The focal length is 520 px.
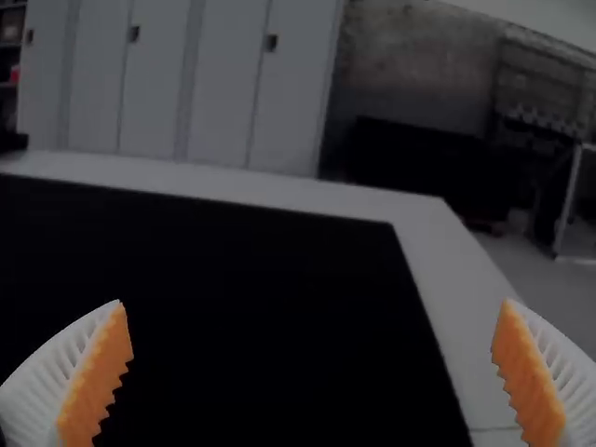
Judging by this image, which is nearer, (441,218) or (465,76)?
(441,218)

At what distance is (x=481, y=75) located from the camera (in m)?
3.621

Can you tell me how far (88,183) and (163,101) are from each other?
258.1cm

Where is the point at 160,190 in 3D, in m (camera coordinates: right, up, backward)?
(-0.272, 0.080, -0.940)

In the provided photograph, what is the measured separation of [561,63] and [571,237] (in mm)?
1440

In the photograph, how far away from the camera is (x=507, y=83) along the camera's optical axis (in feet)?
11.883

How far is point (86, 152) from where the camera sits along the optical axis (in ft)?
11.207

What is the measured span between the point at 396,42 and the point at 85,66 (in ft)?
7.519

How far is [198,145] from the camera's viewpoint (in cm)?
344.4

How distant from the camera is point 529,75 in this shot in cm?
358.4

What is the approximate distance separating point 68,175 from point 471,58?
3394 millimetres

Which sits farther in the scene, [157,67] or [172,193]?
[157,67]

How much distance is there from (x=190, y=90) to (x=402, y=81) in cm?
156.8

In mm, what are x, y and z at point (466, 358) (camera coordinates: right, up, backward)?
(189, -146, -561)

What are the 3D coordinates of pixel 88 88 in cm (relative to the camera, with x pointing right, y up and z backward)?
(-154.0, 103.5, -324.1)

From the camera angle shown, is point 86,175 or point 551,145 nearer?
point 86,175

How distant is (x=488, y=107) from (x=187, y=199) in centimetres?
341.2

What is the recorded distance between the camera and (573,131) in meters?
3.496

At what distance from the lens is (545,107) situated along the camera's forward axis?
12.028ft

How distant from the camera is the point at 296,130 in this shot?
3.400m

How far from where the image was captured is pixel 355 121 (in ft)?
12.082
